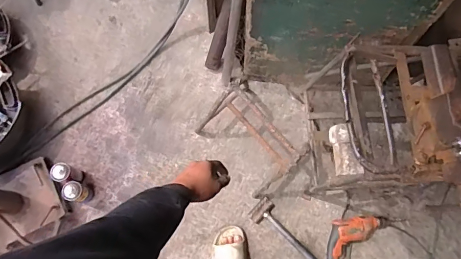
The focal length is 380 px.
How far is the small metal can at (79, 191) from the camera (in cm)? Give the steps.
Endpoints: (61, 189), (93, 196)
Real size ≈ 11.8 cm
Size in the image = sqrt((93 - 61)^2 + (196 - 189)^2) = 33 px
Depth = focal length * real size / size in the image = 380 * 11.8 / 33 = 135.9 cm
